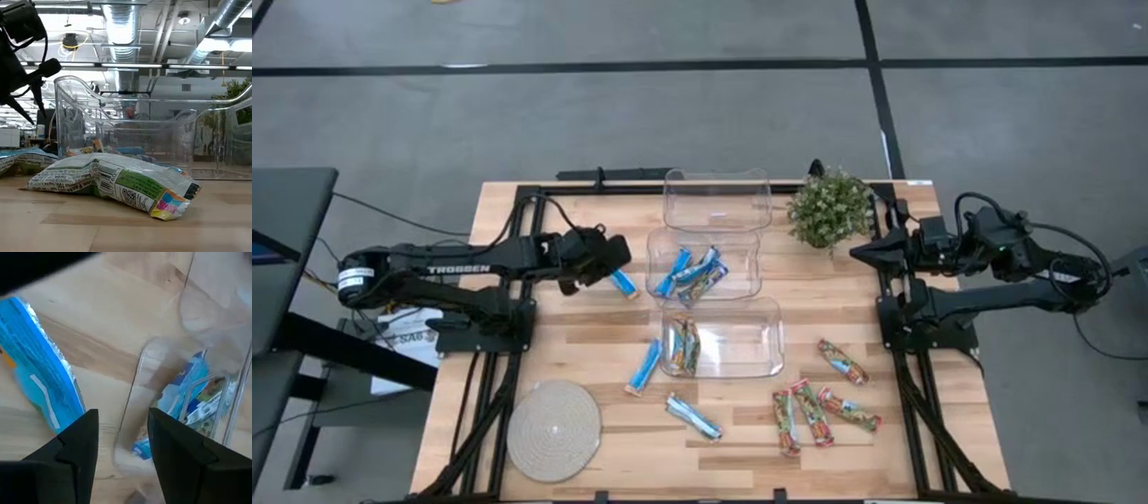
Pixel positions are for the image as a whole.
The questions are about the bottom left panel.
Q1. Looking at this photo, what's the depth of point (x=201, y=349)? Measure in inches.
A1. That's 11.5 inches.

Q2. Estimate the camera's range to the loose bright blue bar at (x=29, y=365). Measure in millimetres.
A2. 137 millimetres from the camera.

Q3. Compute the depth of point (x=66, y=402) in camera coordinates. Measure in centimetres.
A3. Roughly 15.4 centimetres from the viewpoint.

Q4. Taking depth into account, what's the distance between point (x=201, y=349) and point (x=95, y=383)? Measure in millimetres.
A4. It's about 157 millimetres.

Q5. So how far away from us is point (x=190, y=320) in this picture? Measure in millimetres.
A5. 269 millimetres or so.

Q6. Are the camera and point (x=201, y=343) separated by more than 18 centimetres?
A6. Yes

